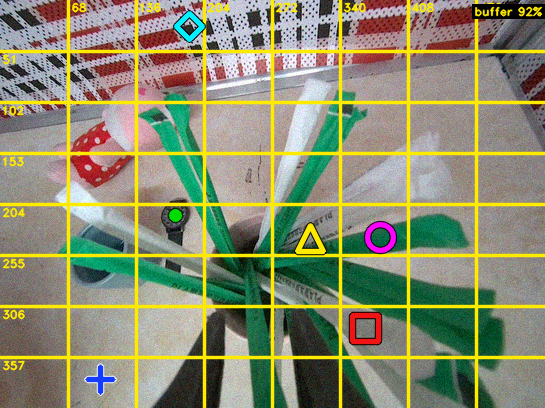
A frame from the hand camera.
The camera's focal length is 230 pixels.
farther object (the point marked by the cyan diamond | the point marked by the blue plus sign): The point marked by the cyan diamond.
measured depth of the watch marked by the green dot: 326 mm.
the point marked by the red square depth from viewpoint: 96 mm.
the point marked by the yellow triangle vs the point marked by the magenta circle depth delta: 56 mm.
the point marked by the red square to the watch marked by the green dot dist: 294 mm.
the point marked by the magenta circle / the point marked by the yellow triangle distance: 62 mm.
